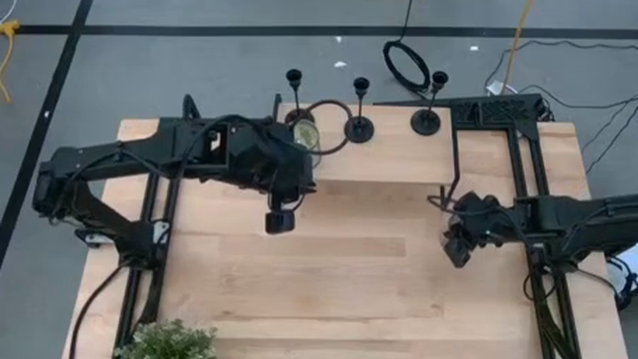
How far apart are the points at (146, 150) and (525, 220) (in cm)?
62.3
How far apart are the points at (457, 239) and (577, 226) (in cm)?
21.1
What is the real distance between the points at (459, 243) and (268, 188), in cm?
39.1
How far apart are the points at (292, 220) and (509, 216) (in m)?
0.370
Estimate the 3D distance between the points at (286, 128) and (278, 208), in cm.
13.6
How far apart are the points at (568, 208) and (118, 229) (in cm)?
80.9
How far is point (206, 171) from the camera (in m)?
0.614
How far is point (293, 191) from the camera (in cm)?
74.0
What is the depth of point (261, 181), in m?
0.684
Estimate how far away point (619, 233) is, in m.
0.828
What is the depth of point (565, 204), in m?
0.763
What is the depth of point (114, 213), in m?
0.828
